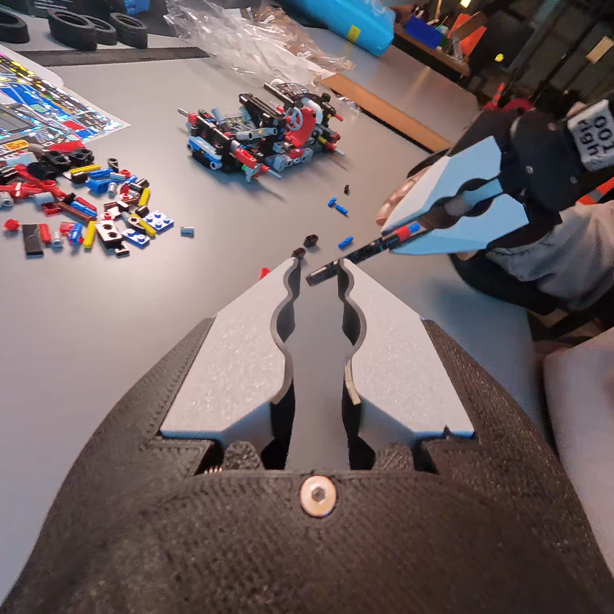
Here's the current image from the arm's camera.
depth from camera for the partly built car chassis seen at x=264, y=129
Answer in centimeters. Round it. Use a full sentence.
The distance from the camera to the partly built car chassis seen at x=264, y=129 comes out to 31 centimetres.

Depth reading at the grey table seen at x=155, y=319 in centimeters? Round it. Use a full sentence.
The grey table seen at x=155, y=319 appears at a camera distance of 19 centimetres.

Tell me the distance from the viewpoint to the spot at x=347, y=16. Answer in centimeters. Round it. Use a full sentence.
In camera coordinates, the spot at x=347, y=16 has a depth of 83 centimetres.

Say how much deeper the shiny sticker sheet seen at x=19, y=106 sits than the spot at x=608, y=122. Answer in centimeters. Round it. Use a full sentence.
Along the viewing axis, the shiny sticker sheet seen at x=19, y=106 lies beyond the spot at x=608, y=122 by 8 centimetres.

40 centimetres: is the spot at x=527, y=170 farther than that from the camera?
No

What's the camera's distance to the spot at x=78, y=348 in centimeters? Round it. Use a full sentence.
The distance from the camera to the spot at x=78, y=348 comes out to 16 centimetres.

If you measured from the camera, would the spot at x=194, y=352 or the spot at x=362, y=561 be closer? Use a full sentence.
Comparing the spot at x=194, y=352 and the spot at x=362, y=561, the smaller distance from the camera belongs to the spot at x=362, y=561.

Please report the distance between the lens and the spot at x=20, y=336. Answer in centimeters. Round it. Use a full sentence.
The camera is separated from the spot at x=20, y=336 by 16 centimetres.

